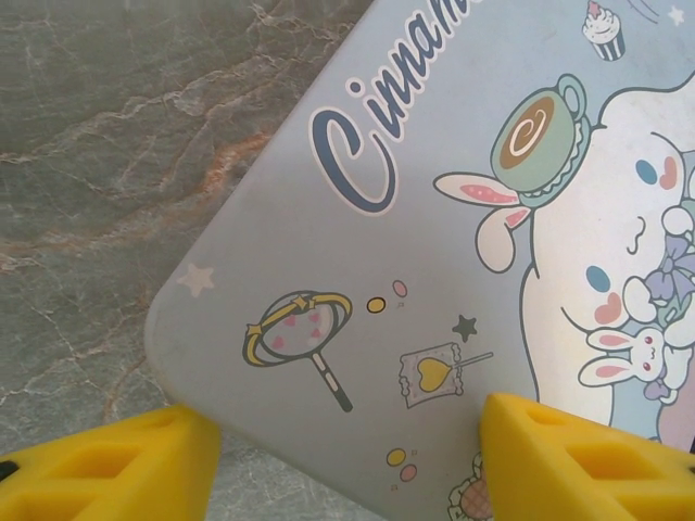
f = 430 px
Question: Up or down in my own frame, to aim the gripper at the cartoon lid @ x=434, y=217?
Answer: up

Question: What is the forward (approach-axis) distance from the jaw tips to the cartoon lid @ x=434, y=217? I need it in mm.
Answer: 18

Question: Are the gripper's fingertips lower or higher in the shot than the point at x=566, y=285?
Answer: lower

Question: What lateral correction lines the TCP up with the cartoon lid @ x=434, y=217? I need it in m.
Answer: 0.018 to the right

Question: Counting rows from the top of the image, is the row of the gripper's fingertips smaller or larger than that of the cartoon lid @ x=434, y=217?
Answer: larger

